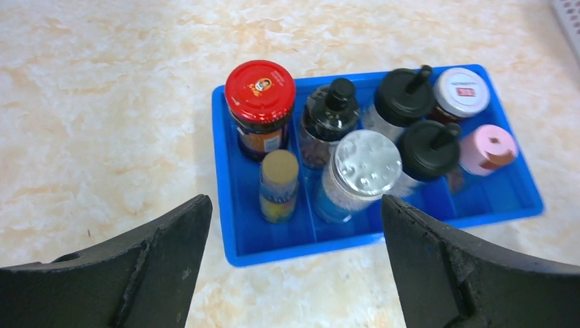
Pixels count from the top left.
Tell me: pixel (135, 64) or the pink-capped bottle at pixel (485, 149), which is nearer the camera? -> That's the pink-capped bottle at pixel (485, 149).
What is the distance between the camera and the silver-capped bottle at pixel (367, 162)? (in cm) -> 24.3 cm from the camera.
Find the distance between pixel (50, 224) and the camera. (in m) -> It's roughly 0.351 m from the lens.
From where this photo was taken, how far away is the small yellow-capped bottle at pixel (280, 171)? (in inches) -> Approximately 9.2 in.
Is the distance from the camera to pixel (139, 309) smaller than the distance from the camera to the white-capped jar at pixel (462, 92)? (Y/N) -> Y
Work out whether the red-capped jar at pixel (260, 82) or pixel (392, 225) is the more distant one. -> The red-capped jar at pixel (260, 82) sits farther back.
